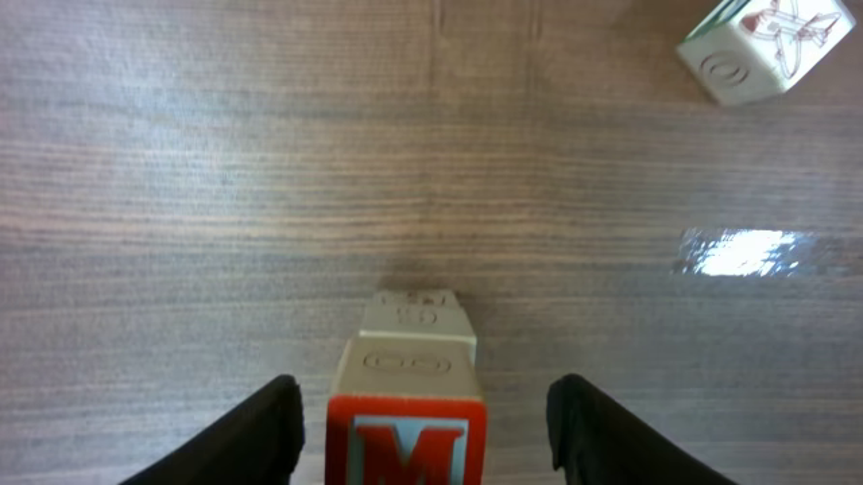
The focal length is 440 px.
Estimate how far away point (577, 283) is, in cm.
17.4
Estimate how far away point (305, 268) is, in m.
0.17
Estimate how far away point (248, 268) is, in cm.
16.6
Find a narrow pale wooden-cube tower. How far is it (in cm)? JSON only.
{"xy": [406, 411], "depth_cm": 8.2}
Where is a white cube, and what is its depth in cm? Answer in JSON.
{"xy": [762, 39], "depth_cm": 13.4}
